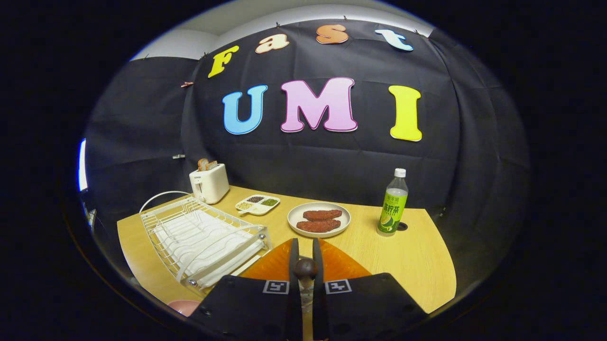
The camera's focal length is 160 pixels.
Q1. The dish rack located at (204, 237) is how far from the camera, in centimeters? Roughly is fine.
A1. 34 cm

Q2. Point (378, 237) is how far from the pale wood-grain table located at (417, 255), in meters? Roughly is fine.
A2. 0.13 m

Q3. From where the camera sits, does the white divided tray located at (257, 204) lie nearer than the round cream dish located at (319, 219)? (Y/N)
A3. N

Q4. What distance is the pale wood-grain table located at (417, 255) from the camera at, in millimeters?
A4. 253 mm

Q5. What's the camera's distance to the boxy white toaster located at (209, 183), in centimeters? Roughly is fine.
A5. 54 cm

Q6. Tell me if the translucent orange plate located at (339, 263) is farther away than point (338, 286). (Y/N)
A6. Y

